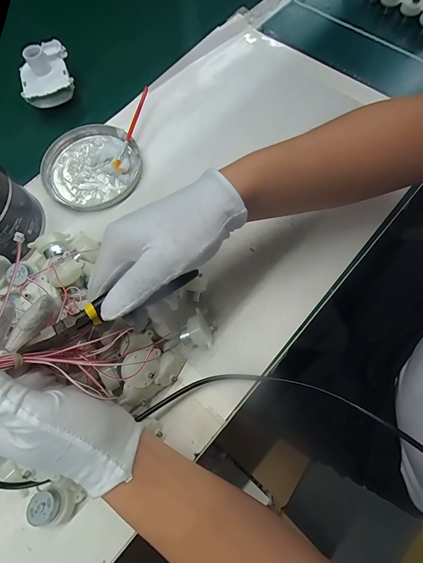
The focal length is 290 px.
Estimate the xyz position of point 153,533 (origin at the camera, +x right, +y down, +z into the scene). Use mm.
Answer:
(-41, 180, 203)

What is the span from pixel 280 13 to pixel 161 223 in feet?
1.808

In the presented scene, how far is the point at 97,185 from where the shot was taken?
1.224 feet

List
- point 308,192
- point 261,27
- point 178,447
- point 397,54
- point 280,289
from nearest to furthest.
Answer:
point 308,192, point 178,447, point 280,289, point 397,54, point 261,27

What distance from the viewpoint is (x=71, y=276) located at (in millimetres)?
293

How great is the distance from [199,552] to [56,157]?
453mm

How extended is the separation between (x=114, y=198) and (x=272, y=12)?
461 millimetres

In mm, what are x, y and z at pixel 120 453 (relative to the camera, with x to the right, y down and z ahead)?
(-64, 120, 199)

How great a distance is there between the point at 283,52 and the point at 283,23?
0.150 metres

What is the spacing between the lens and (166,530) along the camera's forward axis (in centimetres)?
20.5

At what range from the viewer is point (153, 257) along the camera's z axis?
191mm

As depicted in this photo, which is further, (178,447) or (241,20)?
(241,20)

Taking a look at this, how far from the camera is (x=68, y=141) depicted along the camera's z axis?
39.3 centimetres

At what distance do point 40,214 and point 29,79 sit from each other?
210mm

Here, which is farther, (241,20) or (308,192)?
(241,20)

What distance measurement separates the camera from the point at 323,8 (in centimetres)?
44.2

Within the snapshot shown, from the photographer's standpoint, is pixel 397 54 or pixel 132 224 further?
pixel 397 54

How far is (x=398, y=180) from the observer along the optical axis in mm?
271

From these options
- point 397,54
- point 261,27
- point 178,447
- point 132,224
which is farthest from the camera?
point 261,27

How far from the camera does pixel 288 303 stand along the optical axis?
32.3cm

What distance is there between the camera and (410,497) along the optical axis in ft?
1.271

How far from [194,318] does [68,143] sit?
1.014 ft

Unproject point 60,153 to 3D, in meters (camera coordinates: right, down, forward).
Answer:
(-0.206, -0.174, 0.388)
